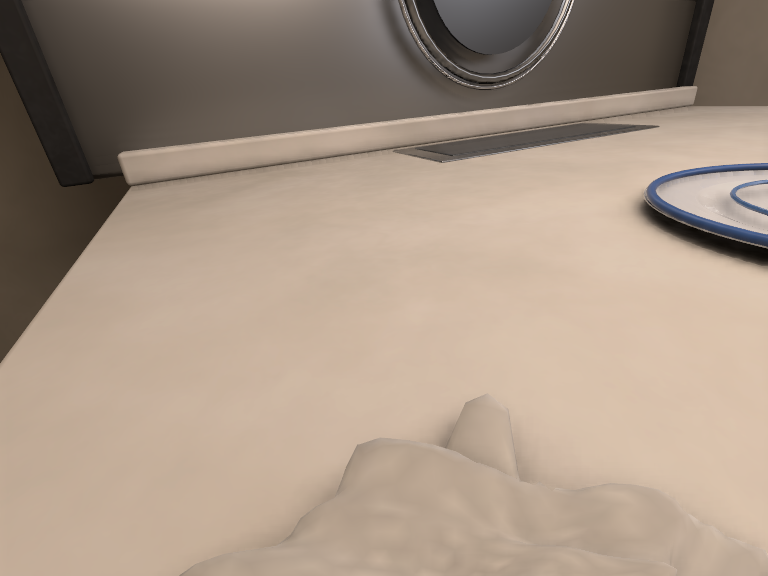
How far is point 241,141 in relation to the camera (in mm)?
1108

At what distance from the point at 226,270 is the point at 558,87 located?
70.03 inches

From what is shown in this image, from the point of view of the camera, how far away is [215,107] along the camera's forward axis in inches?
47.60

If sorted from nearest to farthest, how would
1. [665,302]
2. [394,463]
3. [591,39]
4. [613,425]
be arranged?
[394,463], [613,425], [665,302], [591,39]

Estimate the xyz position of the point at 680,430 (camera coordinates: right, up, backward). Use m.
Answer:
(0.164, -0.079, -0.215)

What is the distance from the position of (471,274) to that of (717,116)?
5.340 feet

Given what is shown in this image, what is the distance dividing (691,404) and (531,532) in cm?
15.3

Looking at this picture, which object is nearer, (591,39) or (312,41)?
(312,41)

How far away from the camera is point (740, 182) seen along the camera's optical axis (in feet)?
1.94

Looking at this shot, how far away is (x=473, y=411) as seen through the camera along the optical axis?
20.9 centimetres

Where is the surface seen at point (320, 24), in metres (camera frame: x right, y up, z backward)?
(-0.203, 0.841, -1.239)

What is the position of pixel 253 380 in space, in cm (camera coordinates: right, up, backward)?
(-9.5, -6.7, -28.2)

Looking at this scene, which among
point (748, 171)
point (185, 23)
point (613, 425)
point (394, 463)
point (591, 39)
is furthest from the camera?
point (591, 39)

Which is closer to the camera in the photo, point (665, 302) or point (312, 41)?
point (665, 302)

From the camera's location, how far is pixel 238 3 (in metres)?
1.13

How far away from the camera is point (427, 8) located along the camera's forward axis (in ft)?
4.44

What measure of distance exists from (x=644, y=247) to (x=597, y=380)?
0.855 ft

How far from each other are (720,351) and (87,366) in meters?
0.48

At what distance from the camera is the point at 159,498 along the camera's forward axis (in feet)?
0.66

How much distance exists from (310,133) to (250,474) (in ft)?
3.71

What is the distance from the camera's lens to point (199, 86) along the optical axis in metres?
1.17

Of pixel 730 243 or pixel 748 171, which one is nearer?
pixel 730 243

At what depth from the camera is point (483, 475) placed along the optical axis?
165 millimetres
